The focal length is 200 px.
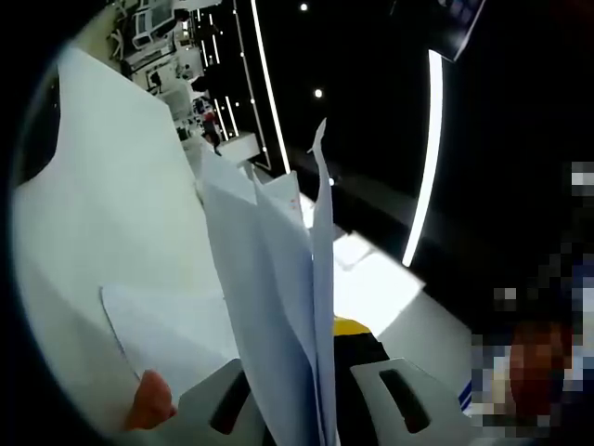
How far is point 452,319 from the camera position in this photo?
2.12 m

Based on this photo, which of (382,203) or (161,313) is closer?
(161,313)

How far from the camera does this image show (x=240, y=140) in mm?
5334

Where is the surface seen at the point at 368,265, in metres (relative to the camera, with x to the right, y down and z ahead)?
(0.982, 0.705, 3.237)

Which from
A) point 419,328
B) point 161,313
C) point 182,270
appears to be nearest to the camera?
point 161,313

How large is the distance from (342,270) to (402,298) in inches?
43.87

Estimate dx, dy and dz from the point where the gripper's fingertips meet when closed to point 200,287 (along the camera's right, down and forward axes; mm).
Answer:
(-139, 30, 86)

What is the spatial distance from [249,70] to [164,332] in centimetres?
587.7

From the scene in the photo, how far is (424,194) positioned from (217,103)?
7.41 metres

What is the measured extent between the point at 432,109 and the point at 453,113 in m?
0.40

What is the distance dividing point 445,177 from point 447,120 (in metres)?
0.69

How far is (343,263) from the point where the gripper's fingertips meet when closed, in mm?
3346

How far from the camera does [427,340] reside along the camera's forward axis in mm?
2006

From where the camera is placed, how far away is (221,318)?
0.699ft

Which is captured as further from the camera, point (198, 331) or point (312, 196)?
point (312, 196)

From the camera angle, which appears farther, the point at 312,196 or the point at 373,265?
the point at 312,196

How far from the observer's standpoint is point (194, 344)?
0.11 metres

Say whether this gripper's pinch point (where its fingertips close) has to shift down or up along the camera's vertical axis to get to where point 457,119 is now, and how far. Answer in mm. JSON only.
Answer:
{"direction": "up", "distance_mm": 1170}

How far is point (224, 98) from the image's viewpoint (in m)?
5.51

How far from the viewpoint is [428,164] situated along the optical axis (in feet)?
5.62

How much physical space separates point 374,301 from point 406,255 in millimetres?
838

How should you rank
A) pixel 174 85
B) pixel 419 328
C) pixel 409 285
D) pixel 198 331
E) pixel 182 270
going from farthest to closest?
pixel 409 285, pixel 419 328, pixel 174 85, pixel 182 270, pixel 198 331

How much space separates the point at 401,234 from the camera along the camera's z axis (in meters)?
2.93

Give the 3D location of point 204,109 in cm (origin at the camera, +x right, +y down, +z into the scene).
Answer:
(-427.3, -457.2, 589.2)

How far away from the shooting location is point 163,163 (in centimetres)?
29.0

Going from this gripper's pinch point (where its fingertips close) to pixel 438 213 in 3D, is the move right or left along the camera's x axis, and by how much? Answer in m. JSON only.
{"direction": "right", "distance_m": 1.662}

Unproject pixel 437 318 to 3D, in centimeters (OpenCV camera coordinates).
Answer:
(186.3, 139.1, 221.6)
